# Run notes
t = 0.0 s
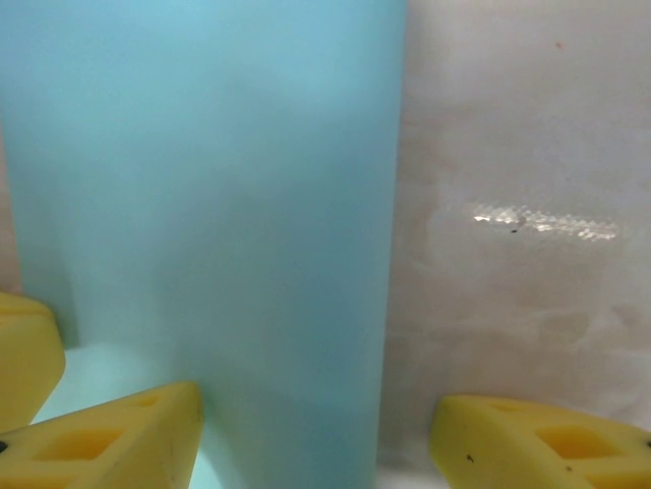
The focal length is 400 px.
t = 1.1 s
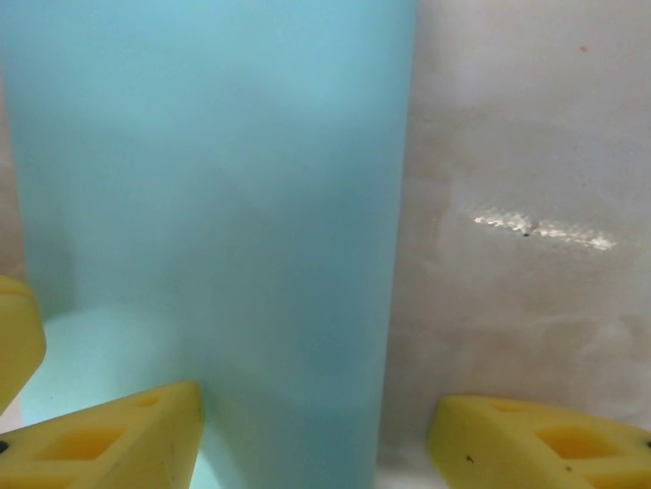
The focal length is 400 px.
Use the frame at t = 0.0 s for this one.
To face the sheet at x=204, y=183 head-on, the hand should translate 0.9in to the left and 2.0in up.
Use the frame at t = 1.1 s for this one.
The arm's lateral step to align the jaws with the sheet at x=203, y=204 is 1.0in to the left.
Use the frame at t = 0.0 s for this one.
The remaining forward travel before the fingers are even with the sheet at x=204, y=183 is 0.2in.
